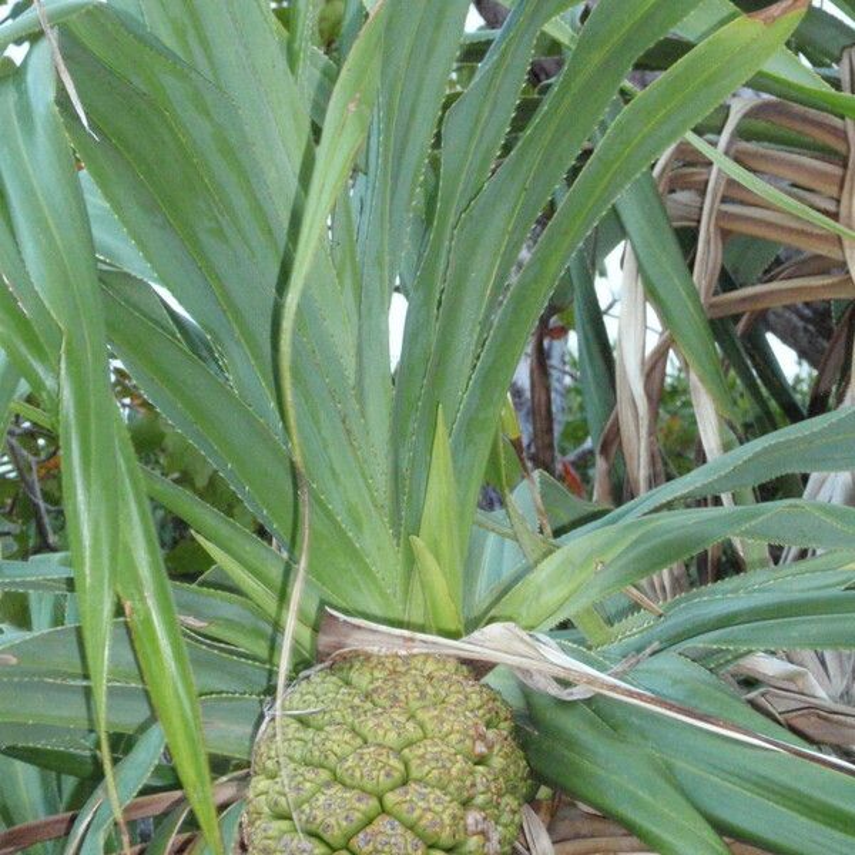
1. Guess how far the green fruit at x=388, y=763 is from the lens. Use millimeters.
Approximately 1190 mm.
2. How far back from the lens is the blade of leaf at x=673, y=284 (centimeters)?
Roughly 164.8 cm from the viewpoint.
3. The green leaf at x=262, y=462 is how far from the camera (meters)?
About 1.297 m from the camera.
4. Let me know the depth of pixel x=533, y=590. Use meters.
1.311 m from the camera.
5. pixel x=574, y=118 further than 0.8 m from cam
Yes.
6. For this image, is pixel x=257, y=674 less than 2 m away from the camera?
Yes.
